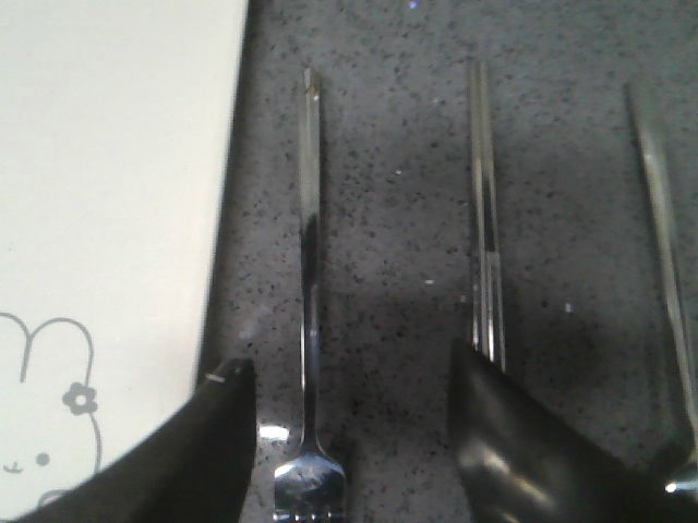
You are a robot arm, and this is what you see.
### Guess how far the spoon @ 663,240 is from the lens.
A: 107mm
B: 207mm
B: 207mm

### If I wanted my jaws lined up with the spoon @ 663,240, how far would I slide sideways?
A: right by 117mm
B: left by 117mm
A: right by 117mm

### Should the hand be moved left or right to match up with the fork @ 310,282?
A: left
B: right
A: left

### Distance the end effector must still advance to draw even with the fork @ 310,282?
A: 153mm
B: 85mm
B: 85mm

